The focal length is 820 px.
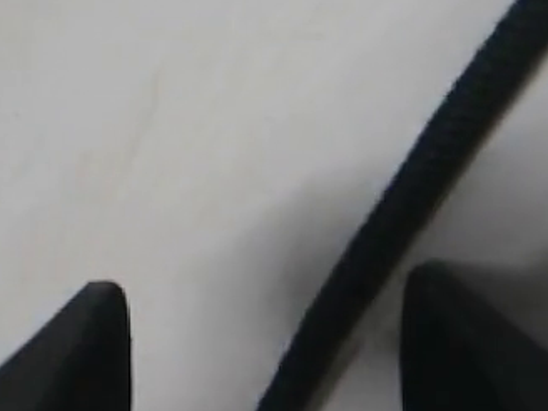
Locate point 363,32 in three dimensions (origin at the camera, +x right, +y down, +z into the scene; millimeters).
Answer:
(13, -25, 120)

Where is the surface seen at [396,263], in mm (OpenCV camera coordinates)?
(18, 8, 125)

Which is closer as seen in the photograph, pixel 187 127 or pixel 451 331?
pixel 451 331

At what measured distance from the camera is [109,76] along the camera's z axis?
151 millimetres

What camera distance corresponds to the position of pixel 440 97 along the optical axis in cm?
11.6

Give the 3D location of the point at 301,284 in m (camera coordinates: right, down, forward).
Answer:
(0.004, 0.013, 0.135)

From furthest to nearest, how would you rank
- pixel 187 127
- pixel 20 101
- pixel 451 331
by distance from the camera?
1. pixel 20 101
2. pixel 187 127
3. pixel 451 331

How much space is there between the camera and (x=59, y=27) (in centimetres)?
15.6

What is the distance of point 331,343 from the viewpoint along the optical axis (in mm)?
134

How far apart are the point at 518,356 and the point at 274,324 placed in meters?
0.055

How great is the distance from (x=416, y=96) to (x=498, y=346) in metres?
0.040

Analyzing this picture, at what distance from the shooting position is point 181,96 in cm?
14.2

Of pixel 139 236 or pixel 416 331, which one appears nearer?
pixel 416 331

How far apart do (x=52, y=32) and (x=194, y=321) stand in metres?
0.062

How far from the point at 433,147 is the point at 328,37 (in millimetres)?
23

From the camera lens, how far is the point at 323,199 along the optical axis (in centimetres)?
13.0

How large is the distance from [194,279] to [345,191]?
0.118ft

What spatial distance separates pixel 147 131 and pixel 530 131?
0.068 meters

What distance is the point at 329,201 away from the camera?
0.424ft

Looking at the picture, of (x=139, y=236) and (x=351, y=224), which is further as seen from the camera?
(x=139, y=236)

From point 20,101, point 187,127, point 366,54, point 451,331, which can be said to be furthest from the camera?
point 20,101

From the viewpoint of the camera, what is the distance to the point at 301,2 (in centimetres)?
12.6

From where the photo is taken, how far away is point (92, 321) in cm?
10.0
